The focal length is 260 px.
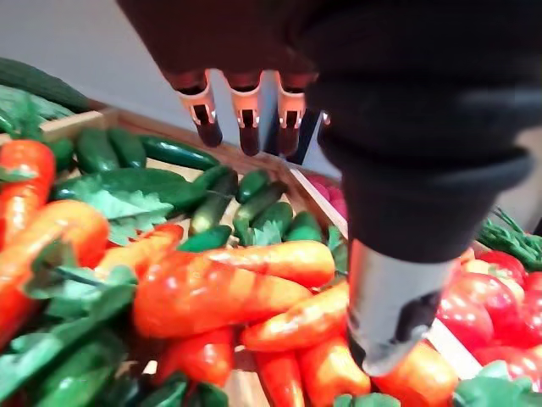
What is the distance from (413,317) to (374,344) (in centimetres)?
1.9

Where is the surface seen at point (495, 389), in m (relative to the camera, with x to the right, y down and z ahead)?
(0.108, 0.088, 0.125)

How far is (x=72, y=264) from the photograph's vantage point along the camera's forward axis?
125mm

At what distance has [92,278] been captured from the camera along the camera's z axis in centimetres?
12.3

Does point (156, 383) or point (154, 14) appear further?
point (156, 383)

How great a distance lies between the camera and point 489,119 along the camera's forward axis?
0.047 metres

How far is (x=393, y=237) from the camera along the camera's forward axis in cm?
6.7

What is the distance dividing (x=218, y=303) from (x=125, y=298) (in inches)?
1.79

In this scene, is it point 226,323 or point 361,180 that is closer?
point 361,180

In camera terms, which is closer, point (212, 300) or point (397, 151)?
point (397, 151)

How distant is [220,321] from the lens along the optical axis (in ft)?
0.448

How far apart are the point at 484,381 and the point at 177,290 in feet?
0.534

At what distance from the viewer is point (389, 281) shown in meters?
0.075

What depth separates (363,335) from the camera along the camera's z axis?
0.090 metres

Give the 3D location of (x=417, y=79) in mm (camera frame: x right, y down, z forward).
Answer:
(26, -24, 47)

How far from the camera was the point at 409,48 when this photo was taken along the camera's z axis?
0.045 metres

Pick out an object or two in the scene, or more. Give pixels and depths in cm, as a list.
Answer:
- carrots (221, 292): 13.7 cm

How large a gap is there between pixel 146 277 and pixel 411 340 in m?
0.124
